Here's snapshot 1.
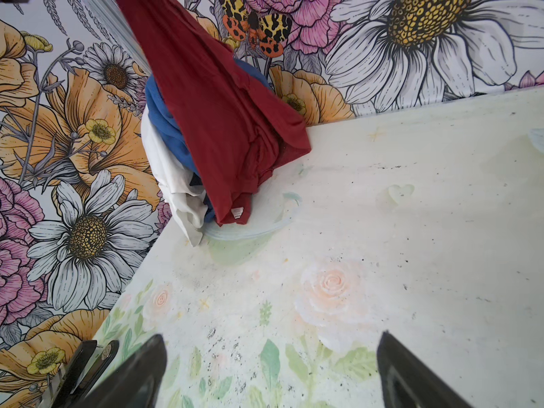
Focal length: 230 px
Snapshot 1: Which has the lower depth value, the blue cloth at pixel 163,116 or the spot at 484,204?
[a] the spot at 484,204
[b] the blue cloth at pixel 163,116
[a] the spot at 484,204
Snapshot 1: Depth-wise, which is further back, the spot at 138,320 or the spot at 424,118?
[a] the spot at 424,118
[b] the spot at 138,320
[b] the spot at 138,320
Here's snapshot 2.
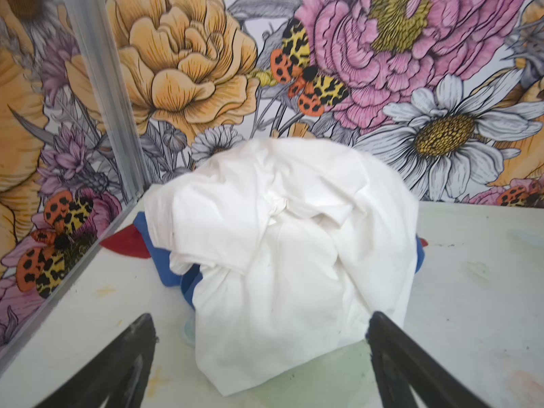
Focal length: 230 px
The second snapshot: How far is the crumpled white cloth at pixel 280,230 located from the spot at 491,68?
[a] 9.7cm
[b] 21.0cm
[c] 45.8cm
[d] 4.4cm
[c] 45.8cm
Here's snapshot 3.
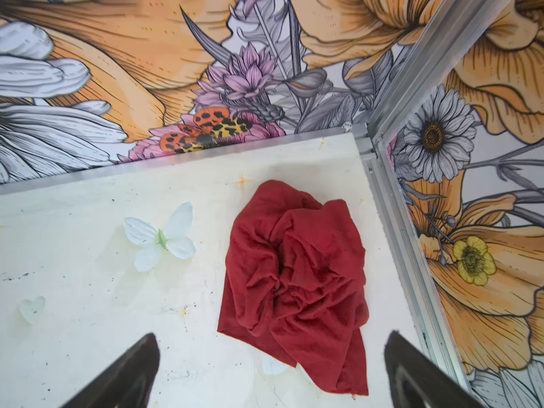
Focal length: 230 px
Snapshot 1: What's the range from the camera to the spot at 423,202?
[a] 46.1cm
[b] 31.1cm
[b] 31.1cm
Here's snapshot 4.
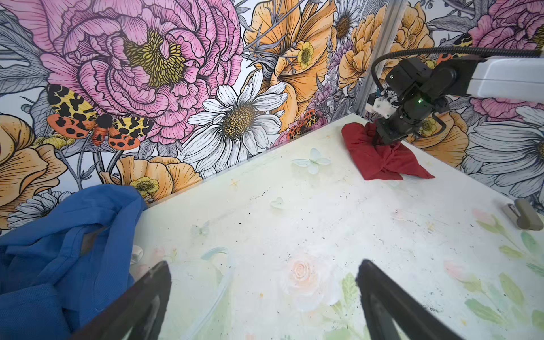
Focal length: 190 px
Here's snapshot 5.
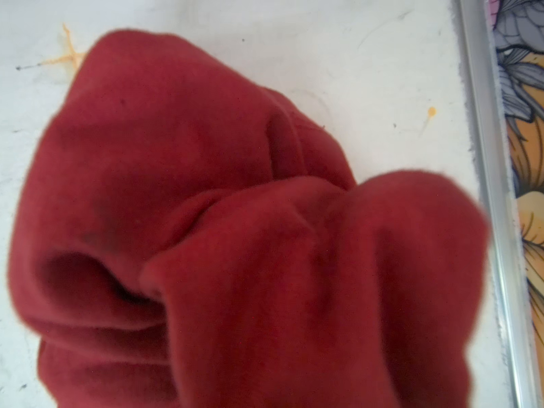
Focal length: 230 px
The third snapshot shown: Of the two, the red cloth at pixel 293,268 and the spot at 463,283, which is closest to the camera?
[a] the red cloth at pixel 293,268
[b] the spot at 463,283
[a] the red cloth at pixel 293,268
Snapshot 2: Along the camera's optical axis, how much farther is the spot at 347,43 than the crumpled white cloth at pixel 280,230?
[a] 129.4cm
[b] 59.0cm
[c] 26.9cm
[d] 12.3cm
[d] 12.3cm
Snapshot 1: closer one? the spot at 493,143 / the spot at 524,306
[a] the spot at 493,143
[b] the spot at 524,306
[b] the spot at 524,306
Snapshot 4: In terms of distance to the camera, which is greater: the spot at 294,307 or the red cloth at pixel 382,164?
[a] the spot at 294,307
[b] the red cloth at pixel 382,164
[b] the red cloth at pixel 382,164
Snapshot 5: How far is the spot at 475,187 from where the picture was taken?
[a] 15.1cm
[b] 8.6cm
[a] 15.1cm
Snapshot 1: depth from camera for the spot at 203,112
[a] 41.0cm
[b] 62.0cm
[a] 41.0cm
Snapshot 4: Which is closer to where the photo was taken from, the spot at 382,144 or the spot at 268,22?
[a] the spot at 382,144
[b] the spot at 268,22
[b] the spot at 268,22
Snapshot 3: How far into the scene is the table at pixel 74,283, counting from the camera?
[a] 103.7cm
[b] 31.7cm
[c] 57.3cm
[b] 31.7cm
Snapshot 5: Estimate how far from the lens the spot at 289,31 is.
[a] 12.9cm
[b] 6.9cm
[a] 12.9cm
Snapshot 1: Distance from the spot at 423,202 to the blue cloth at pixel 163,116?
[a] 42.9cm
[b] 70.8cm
[a] 42.9cm
